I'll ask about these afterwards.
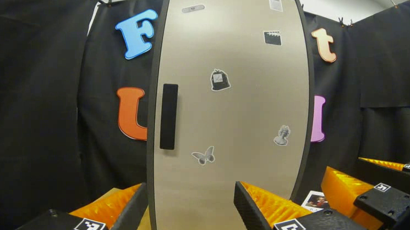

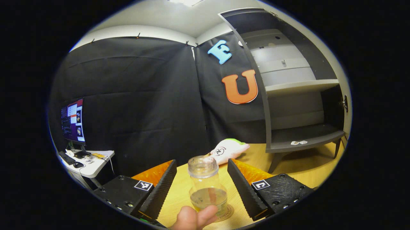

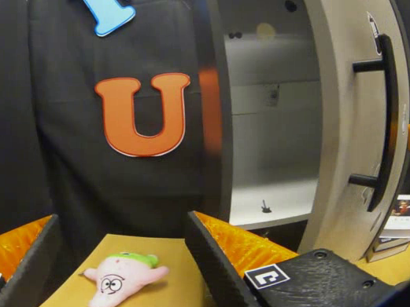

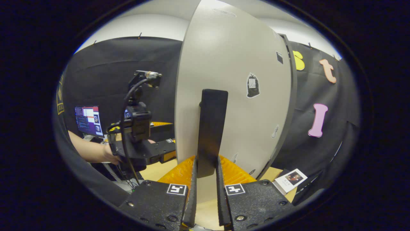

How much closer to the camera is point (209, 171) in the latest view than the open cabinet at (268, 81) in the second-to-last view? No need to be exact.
46 cm
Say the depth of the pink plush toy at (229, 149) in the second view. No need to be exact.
about 42 cm
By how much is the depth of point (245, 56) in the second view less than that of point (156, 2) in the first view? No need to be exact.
14 cm
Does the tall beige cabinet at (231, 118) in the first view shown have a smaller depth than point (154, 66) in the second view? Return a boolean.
true
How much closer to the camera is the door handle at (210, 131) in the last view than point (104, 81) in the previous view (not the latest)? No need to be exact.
62 cm
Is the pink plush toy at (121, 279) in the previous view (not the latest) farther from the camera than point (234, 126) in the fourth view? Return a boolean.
true
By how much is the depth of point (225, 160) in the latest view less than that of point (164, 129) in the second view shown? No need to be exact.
65 cm
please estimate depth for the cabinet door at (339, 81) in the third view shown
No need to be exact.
about 31 cm
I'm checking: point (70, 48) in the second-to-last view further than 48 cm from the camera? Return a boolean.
true
